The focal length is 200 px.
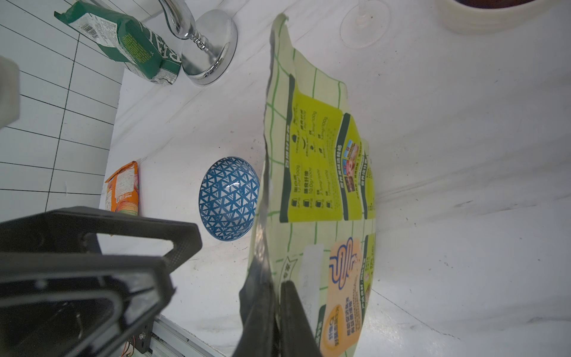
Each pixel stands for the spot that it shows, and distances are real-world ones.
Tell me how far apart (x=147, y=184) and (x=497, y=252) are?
61.6 centimetres

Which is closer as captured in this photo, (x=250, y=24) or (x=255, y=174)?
(x=255, y=174)

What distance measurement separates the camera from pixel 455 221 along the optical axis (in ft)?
0.72

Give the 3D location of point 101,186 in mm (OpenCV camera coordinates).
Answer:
(-562, 23, 637)

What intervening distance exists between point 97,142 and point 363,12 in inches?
29.79

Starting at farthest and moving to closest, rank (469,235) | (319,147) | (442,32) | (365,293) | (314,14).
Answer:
(314,14) → (442,32) → (469,235) → (365,293) → (319,147)

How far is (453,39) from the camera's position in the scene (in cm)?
24.1

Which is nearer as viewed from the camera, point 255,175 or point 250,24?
point 255,175

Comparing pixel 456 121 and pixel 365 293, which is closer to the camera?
pixel 365 293

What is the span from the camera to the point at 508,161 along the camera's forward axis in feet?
0.67

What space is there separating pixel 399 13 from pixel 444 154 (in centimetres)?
19.1

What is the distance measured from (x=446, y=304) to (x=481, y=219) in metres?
0.09

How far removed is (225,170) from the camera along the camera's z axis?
32.0cm

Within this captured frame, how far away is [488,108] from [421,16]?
13.8 cm

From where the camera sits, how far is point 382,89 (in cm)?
27.1

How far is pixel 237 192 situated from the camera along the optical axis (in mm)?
331

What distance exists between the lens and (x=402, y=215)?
24.1 centimetres

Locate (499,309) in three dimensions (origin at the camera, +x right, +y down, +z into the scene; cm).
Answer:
(21.6, 11.9, 19.5)

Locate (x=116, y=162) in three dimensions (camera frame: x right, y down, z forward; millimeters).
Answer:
(-468, -43, 579)

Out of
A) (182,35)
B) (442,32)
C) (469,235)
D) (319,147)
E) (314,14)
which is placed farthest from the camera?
(182,35)

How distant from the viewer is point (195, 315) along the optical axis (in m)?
0.37

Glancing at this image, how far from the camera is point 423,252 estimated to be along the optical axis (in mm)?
228

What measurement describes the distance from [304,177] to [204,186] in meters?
0.25
